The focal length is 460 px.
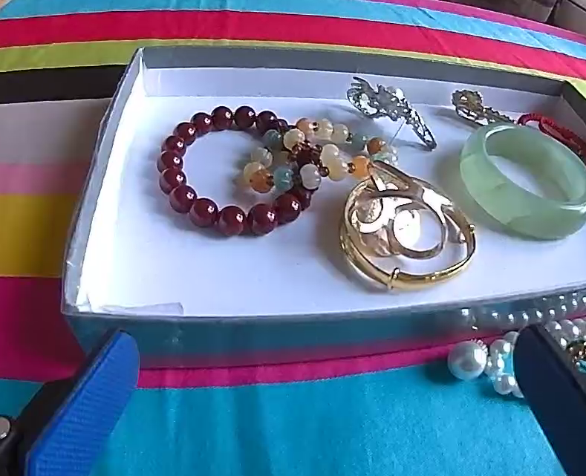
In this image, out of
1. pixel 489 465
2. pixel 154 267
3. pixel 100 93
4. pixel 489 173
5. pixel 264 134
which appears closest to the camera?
pixel 489 465

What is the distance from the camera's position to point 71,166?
0.205 meters

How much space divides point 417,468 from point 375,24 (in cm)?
37.6

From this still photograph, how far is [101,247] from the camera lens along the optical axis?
0.157 metres

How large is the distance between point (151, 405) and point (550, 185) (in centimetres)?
22.7

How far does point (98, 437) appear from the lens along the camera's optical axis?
3.55 inches

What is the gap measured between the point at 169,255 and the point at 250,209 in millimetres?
41

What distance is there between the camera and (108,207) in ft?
0.564

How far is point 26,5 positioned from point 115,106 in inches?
11.92

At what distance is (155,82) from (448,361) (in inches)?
8.15

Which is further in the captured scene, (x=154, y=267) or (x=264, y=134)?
(x=264, y=134)

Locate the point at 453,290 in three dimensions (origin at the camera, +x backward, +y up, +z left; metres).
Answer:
(-0.175, -0.022, -0.064)

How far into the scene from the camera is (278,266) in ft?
0.576

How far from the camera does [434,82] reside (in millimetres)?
269

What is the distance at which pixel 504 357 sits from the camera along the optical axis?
15.3 cm

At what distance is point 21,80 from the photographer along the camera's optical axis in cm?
25.8

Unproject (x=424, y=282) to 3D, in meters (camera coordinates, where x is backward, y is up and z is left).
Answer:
(-0.170, -0.017, -0.050)

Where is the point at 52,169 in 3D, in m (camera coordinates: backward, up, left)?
(-0.201, 0.031, 0.118)

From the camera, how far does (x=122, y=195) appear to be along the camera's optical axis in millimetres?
189

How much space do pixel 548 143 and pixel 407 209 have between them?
0.380 feet

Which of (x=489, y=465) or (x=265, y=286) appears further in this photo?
(x=265, y=286)

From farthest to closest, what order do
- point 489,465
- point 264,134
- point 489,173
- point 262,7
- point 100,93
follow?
point 262,7 → point 100,93 → point 264,134 → point 489,173 → point 489,465
